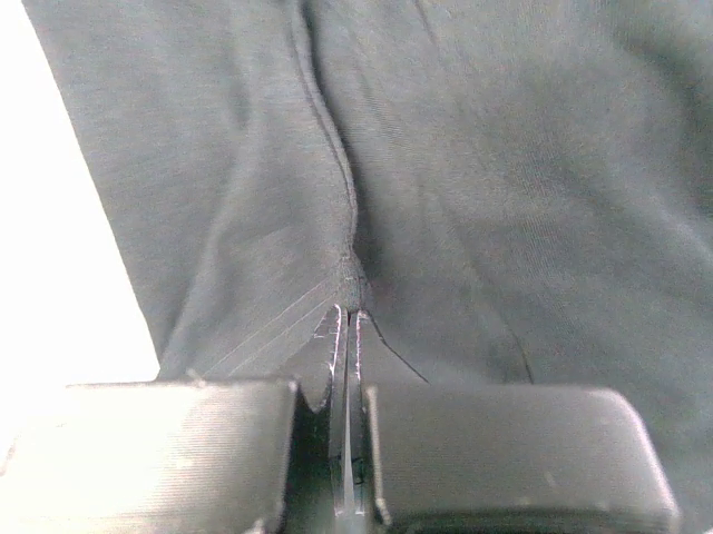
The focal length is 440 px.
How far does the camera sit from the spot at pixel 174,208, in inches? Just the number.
6.8
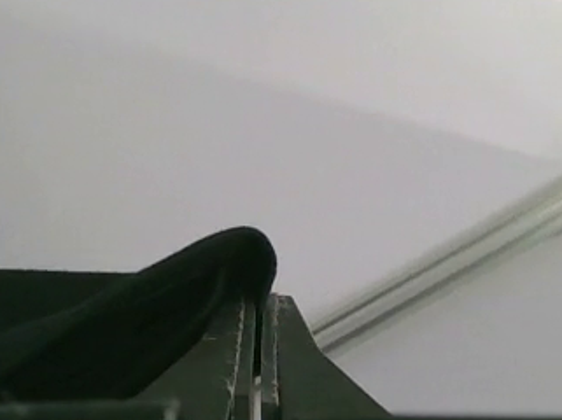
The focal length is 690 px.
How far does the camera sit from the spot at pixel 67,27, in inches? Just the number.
20.6
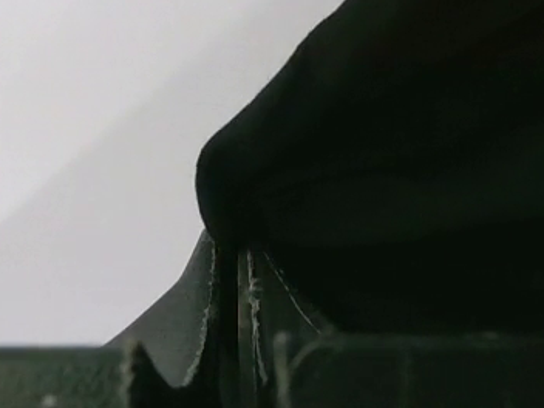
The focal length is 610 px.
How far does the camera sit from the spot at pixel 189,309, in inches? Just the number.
3.8
